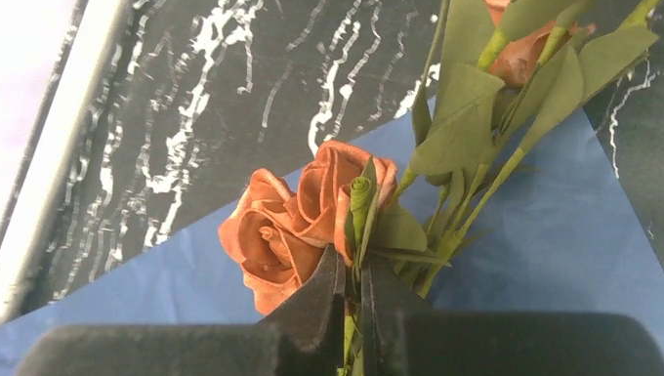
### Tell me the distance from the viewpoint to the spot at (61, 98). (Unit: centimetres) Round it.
39 cm

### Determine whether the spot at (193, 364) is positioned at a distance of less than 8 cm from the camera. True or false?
true

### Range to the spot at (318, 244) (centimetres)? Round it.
14 cm

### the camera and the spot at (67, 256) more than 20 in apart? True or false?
false

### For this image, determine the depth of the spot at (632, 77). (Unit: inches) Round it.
6 in

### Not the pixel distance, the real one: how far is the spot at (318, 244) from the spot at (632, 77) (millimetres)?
137 mm

